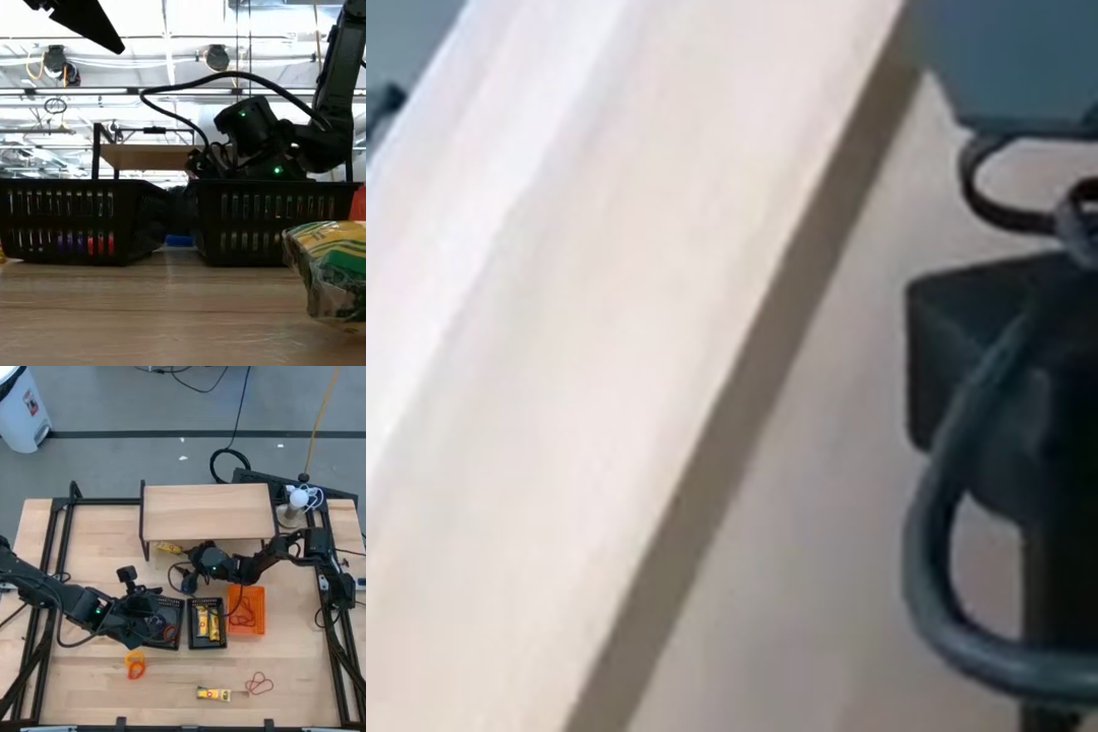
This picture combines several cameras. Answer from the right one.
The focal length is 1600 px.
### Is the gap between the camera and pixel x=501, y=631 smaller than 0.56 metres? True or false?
true

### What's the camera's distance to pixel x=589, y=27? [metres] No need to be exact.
About 0.43 metres.

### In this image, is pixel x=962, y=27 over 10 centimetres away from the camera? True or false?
true

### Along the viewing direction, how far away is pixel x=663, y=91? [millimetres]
Around 380 millimetres.

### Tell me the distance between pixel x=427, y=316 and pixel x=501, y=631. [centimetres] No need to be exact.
Just about 12 centimetres.

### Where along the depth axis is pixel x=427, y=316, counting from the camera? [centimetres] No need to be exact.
I'd say 40 centimetres.

